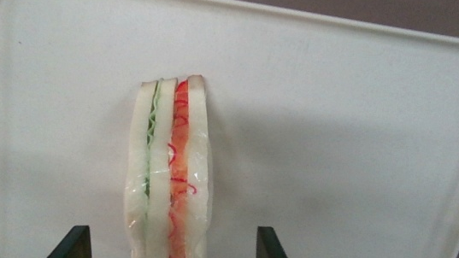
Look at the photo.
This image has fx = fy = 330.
Tool tip up/down in camera frame to the sandwich @ [168, 193]: up
TCP lateral offset to the cream tray @ [309, 133]: 9.5 cm to the right
Image-frame vertical shift to point the gripper at the cream tray @ [309, 133]: up
the cream tray @ [309, 133] forward offset from the jaw tips along the gripper's pointing direction: 9.1 cm
the sandwich @ [168, 193] lateral displacement from the gripper axis: 0.6 cm to the left
